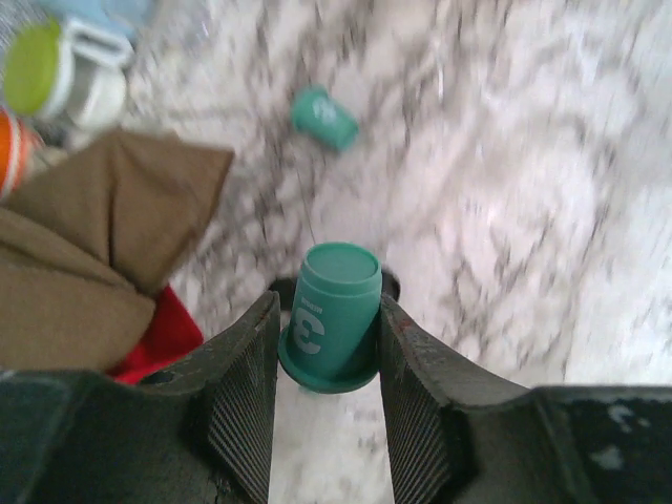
> What's the camera's distance to point (170, 53), in millimeters? Reply in plain English.
The camera is 400 millimetres from point (170, 53).
> What's the camera's distance to point (236, 284), in millimeters? Reply in plain English.
The camera is 346 millimetres from point (236, 284).
> What's the camera's distance to point (487, 229), in millimeters? Reply in plain English.
The camera is 252 millimetres from point (487, 229).
> What's the camera's distance to point (143, 142), in millimeters? Reply in plain English.
The camera is 355 millimetres from point (143, 142).
> What's the camera's distance to point (396, 141), in millimeters? Reply in plain English.
The camera is 283 millimetres from point (396, 141).
> What's the camera's distance to point (282, 37), in millimeters? Reply in plain English.
The camera is 334 millimetres from point (282, 37).
